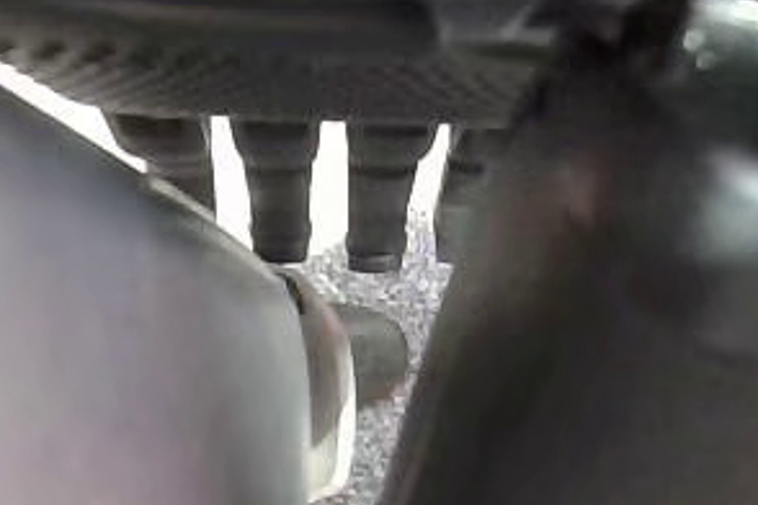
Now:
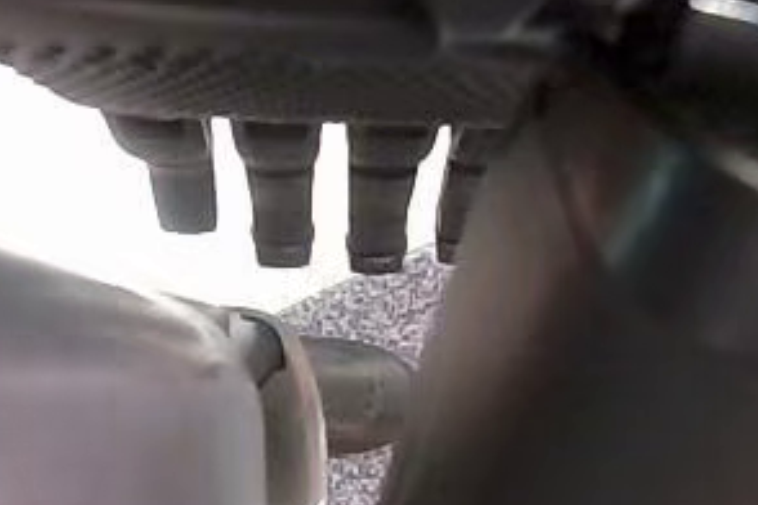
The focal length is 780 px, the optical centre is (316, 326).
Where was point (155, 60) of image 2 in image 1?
on the gripper
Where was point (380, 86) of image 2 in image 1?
on the gripper
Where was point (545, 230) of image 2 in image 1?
on the gripper
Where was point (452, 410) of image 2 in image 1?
on the gripper
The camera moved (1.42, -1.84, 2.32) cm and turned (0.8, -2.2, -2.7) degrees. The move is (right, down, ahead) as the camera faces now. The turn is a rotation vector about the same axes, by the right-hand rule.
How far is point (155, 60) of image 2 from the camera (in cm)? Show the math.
Match in image 1: it moves with the camera, so can't triangulate
Depth by eye ≈ 6.6 cm
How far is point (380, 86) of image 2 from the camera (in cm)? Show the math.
Match in image 1: it moves with the camera, so can't triangulate
Depth by eye ≈ 6.8 cm
